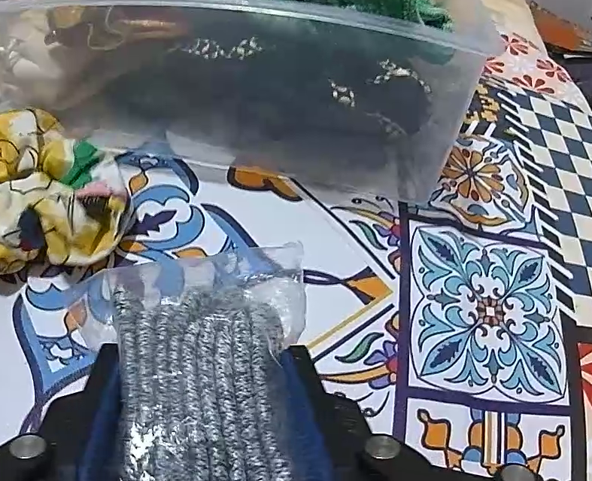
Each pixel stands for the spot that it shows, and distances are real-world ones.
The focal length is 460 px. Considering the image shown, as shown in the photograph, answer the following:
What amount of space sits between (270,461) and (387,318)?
2.66 inches

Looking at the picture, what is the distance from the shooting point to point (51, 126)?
0.17 m

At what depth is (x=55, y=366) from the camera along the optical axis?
0.12 m

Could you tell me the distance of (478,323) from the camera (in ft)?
0.50

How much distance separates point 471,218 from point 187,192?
0.11m

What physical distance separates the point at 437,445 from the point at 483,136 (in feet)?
0.50

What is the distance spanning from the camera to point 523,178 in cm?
20.1

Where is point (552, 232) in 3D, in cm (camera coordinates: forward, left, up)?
(18.2, -11.4, 0.4)

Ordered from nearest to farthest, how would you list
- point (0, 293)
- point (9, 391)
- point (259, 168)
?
point (9, 391), point (0, 293), point (259, 168)

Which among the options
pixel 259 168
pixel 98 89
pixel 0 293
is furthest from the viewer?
pixel 259 168

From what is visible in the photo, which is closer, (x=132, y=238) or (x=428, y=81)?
(x=428, y=81)

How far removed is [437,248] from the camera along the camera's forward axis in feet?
0.55

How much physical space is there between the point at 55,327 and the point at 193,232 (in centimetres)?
5.8

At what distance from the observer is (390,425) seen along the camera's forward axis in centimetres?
12.5

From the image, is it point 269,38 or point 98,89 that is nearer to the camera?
point 269,38

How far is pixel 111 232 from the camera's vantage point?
0.482 feet

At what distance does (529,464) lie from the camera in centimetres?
12.1

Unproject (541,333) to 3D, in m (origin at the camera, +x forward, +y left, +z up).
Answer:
(0.151, -0.091, -0.032)

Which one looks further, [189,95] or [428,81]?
[189,95]

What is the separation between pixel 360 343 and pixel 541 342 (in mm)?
70

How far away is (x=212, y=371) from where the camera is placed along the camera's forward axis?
10.7cm

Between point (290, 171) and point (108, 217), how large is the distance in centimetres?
7.1

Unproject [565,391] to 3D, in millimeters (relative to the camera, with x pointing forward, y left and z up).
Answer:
(138, -97, -50)
